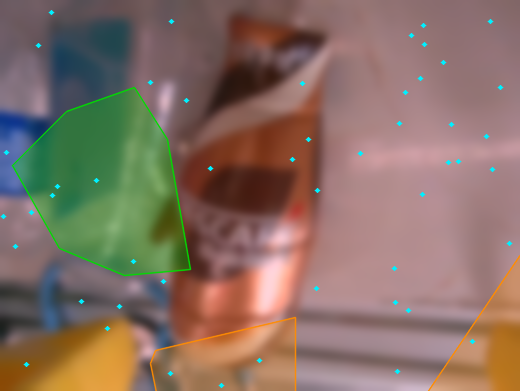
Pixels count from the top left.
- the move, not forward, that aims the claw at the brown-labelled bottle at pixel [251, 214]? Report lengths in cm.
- Shift 2.0 cm to the left and 0.3 cm up.
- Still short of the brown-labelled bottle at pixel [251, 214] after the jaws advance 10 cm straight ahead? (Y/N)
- N
